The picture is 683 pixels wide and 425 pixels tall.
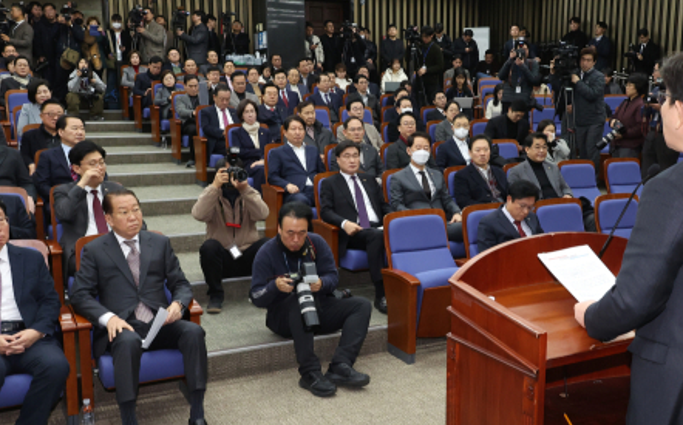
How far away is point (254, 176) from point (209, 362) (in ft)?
7.71

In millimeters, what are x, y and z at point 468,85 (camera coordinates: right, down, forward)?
(1711, -1693, 8962)

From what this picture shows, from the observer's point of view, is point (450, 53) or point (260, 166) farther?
point (450, 53)

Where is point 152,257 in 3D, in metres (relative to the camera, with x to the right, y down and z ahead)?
(-0.86, 0.21, 3.02)

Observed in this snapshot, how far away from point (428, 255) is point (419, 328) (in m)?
0.47

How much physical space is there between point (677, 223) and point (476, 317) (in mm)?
467

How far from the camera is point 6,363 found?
2.64 m

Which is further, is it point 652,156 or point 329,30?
point 329,30

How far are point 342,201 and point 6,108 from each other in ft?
13.7

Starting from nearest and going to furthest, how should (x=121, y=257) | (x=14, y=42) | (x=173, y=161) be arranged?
(x=121, y=257)
(x=173, y=161)
(x=14, y=42)

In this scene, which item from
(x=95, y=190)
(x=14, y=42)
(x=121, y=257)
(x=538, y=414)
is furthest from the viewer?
(x=14, y=42)

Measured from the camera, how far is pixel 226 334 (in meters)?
3.64

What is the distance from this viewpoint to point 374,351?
3.78m

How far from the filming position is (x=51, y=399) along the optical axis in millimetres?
2652

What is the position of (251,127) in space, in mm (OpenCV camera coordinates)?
(-800, -749, 5931)

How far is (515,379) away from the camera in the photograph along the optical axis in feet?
4.45

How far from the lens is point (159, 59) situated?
9.25 metres

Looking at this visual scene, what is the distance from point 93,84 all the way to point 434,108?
4087 mm

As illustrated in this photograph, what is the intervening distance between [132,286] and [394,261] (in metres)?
1.47

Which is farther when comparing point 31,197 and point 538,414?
point 31,197

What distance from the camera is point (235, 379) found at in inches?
134

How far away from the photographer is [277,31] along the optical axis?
11.0 meters

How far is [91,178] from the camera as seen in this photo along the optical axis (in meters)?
3.56
